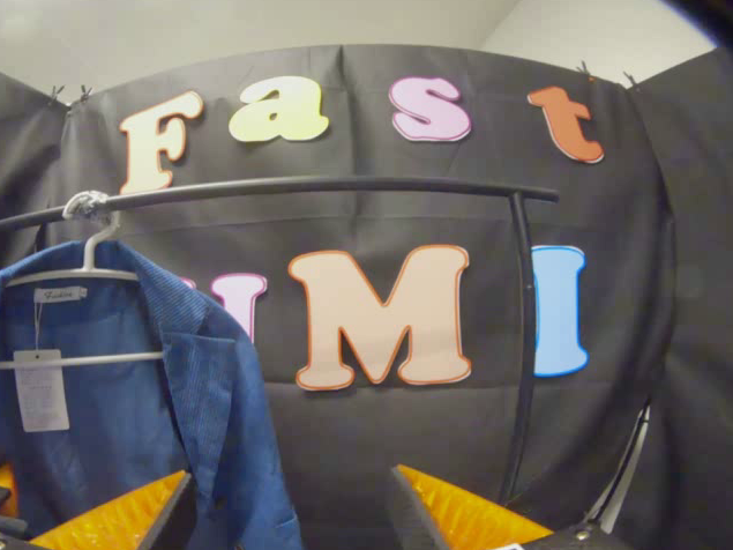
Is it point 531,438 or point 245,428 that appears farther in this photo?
point 531,438

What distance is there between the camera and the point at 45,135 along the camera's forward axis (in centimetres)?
74.6

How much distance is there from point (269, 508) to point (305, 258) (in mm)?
521

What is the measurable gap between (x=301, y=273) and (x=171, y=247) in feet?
1.10

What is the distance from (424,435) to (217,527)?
0.46 m

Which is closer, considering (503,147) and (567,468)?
(567,468)

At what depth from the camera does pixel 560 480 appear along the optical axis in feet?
2.06

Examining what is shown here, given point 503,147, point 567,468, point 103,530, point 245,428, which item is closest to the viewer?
point 103,530

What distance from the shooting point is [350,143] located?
0.80 m

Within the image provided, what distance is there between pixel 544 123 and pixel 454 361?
2.392ft

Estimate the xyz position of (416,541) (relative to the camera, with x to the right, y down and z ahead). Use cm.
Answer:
(2.2, 9.3, 8.8)

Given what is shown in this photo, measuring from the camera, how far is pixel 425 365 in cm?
71.9

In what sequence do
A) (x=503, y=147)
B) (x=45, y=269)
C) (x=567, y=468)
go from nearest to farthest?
(x=45, y=269) < (x=567, y=468) < (x=503, y=147)

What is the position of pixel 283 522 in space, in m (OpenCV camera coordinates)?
(-0.087, 0.348, 0.355)

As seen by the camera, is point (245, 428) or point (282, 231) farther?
point (282, 231)

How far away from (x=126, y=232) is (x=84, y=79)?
875mm

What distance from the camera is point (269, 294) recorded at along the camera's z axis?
2.445 ft

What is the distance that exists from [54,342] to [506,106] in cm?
106.0

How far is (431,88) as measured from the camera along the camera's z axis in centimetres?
84.4

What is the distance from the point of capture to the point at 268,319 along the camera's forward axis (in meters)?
0.73

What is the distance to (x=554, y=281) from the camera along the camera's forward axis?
2.351 ft

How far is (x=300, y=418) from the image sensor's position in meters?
0.69

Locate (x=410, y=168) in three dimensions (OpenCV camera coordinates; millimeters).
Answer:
(106, -270, 794)
